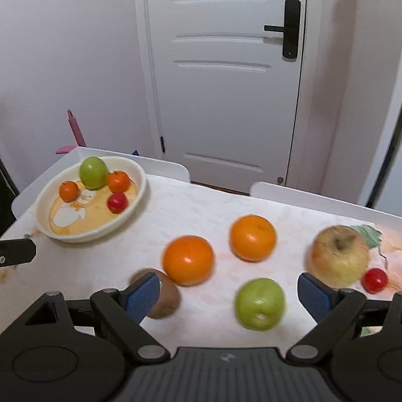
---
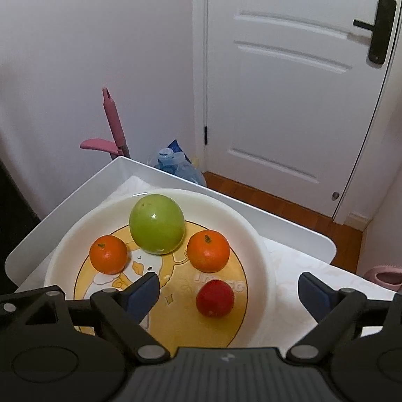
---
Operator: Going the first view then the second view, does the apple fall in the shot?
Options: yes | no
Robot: no
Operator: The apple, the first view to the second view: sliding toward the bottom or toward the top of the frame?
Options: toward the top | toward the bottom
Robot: toward the top
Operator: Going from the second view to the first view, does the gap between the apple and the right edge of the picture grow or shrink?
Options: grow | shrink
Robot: shrink
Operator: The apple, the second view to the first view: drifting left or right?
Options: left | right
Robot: right
